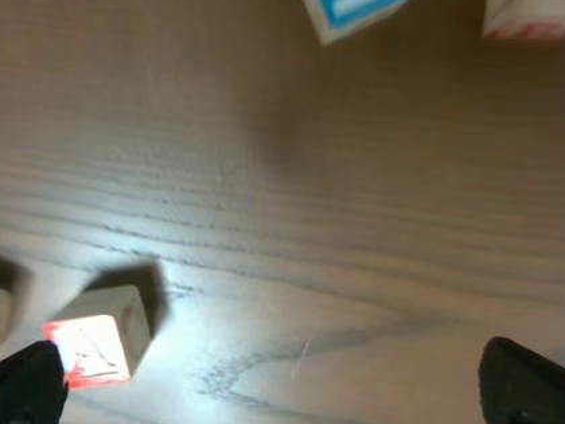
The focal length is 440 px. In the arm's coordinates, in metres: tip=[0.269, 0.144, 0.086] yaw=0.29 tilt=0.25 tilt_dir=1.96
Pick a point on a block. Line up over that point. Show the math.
Block: at (545, 6)
Spot straight below the gripper: (271, 251)
Gap right in the image ~ 0.088 m
Gap up in the image ~ 0.092 m
Image right, in the arm's axes = (cos(yaw), sin(yaw)) = (cos(0.29), sin(0.29)) = (0.958, 0.286)
Image up, in the arm's axes = (-sin(yaw), cos(yaw)) = (-0.286, 0.958)
Move = gap right * image right + gap up * image up = 0.088 * (0.958, 0.286) + 0.092 * (-0.286, 0.958) = (0.058, 0.113) m
New position = tip + move = (0.269, 0.144) + (0.058, 0.113) = (0.327, 0.257) m
Length of the move = sqrt(0.058**2 + 0.113**2) = 0.127 m
Lined up to begin with (within 0.02 m)? 0.127 >= 0.02, so no
